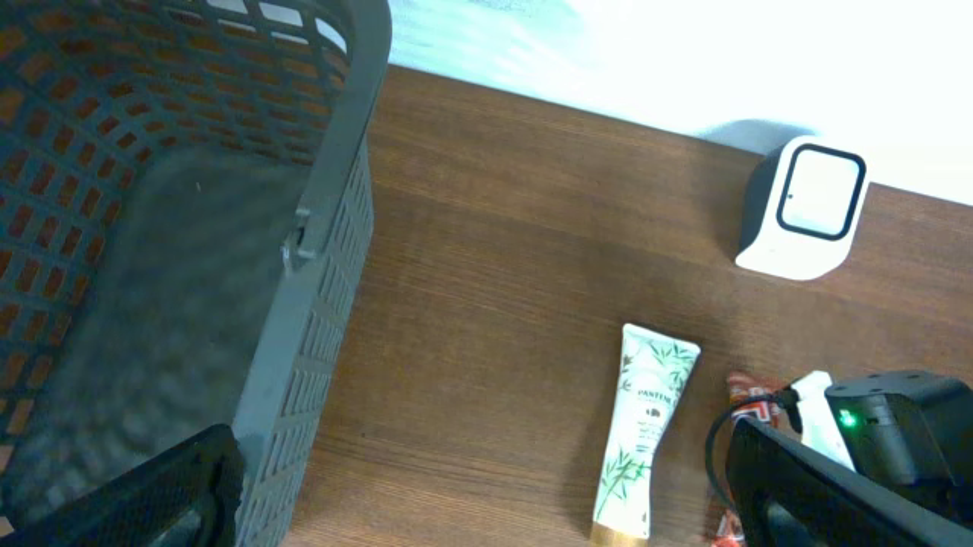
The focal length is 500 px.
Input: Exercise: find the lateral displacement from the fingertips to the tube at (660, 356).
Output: Right: 0.169 m.
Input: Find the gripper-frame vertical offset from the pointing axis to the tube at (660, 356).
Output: Down: 0.214 m.
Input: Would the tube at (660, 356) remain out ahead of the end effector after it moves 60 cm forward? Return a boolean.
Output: False
